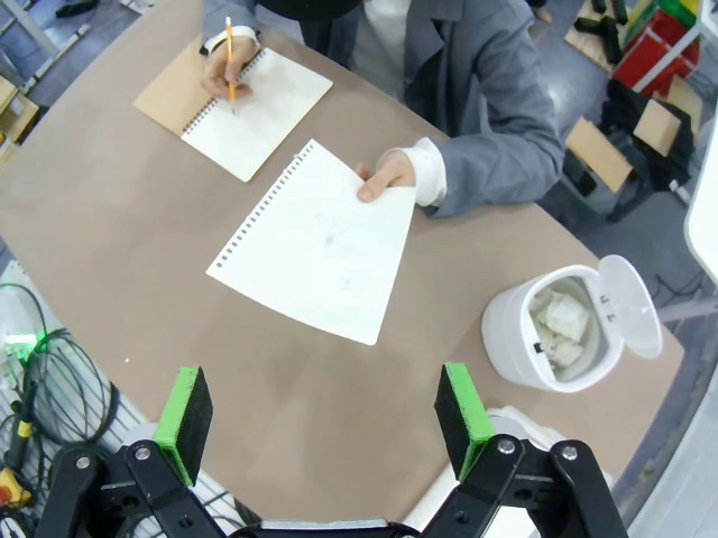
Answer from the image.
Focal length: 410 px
Camera-to-white bin at (555, 325) range?

459mm

Find the distance between the surface at (511, 104) and the camera.

513mm

Where along the depth axis is the surface at (568, 402), counting from the camera?

518mm

